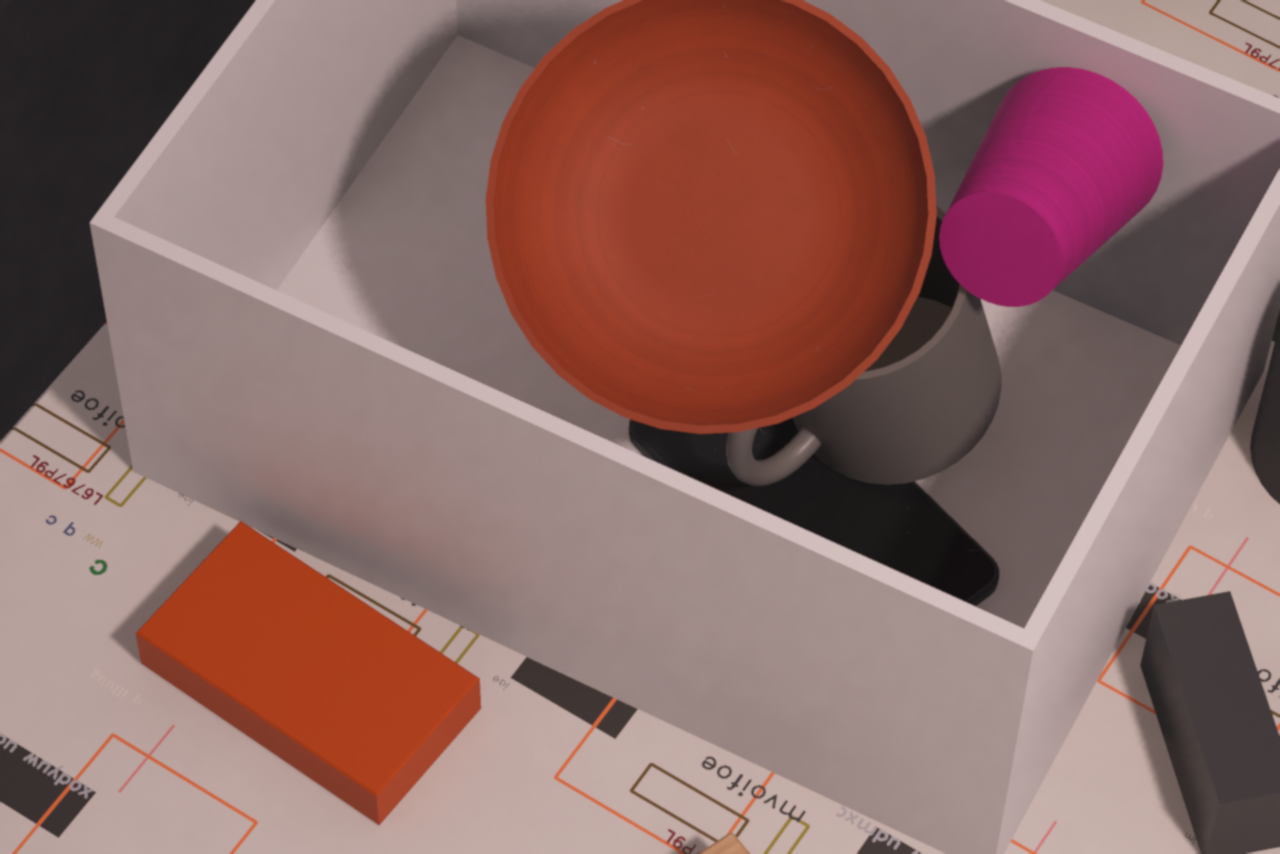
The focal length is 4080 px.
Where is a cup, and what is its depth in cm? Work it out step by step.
Location: (1049, 185)
Opposite edges: (951, 273), (1130, 94)
Size in pixels = √((1130 − 951)² + (273 − 94)²) = 253 px
Physical size ≈ 10.1 cm
Depth = focal length × physical size / size in pixels = 4080 × 10.1 / 253 = 162.9 cm
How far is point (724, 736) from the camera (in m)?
1.559
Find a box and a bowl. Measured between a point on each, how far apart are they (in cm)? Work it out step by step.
Box: at (309, 672), depth ≈ 155.5 cm
Bowl: at (711, 210), depth ≈ 155.4 cm
Difference across the image ≈ 23.3 cm
Depth difference = 155.5 − 155.4 = 0.1 cm
Straight-line distance = √(difference across the image² + depth difference²) = √(23.3² + 0.1²) = 23.3 cm
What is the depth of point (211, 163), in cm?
155.7
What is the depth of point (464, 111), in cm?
173.0
